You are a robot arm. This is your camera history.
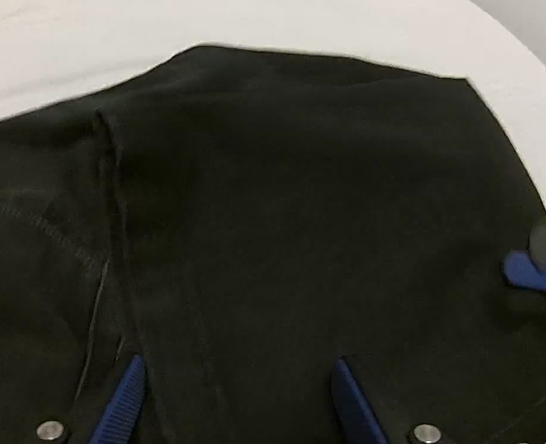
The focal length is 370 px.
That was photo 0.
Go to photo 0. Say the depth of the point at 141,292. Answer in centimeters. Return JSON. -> {"answer_cm": 12.7}
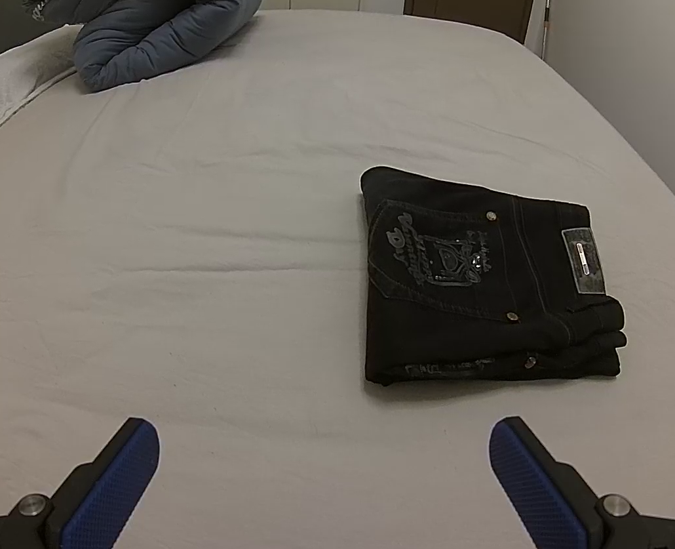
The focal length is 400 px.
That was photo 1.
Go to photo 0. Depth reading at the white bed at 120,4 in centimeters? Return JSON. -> {"answer_cm": 29.0}
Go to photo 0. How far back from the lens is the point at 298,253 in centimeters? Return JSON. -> {"answer_cm": 14.5}
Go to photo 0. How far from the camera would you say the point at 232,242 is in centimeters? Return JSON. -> {"answer_cm": 14.4}
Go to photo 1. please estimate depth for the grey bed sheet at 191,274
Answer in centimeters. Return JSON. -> {"answer_cm": 36.7}
